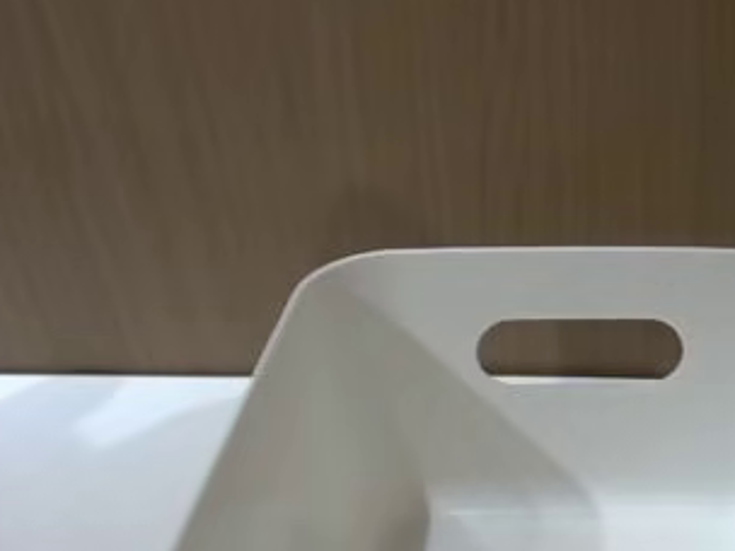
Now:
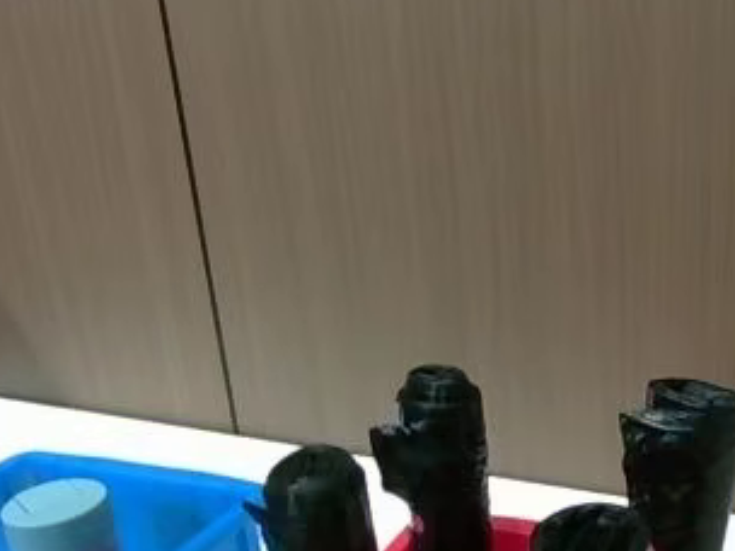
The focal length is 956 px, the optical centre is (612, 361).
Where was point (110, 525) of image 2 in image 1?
out of view
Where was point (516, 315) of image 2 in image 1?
out of view
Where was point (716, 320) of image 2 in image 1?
out of view
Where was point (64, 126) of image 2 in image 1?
out of view
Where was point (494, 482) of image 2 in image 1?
out of view
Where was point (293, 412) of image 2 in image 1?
out of view
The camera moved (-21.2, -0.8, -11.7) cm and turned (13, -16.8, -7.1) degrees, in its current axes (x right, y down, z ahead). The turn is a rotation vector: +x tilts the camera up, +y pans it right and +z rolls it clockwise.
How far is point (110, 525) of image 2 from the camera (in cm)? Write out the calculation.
Match in image 1: out of view, so can't triangulate
Depth ≈ 50.1 cm
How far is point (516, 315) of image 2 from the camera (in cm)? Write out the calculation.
Match in image 1: out of view, so can't triangulate
Depth ≈ 64.8 cm
